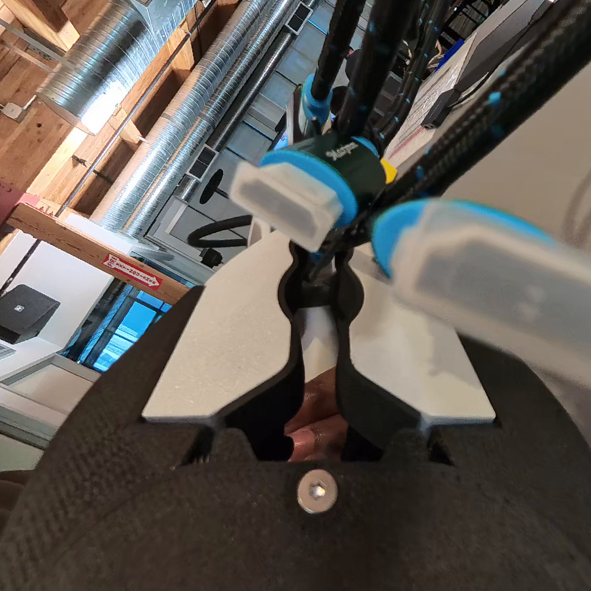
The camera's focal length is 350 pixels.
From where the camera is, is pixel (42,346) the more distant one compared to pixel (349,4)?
yes
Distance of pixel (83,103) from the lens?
about 2188 mm
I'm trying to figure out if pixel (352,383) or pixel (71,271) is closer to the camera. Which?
pixel (352,383)
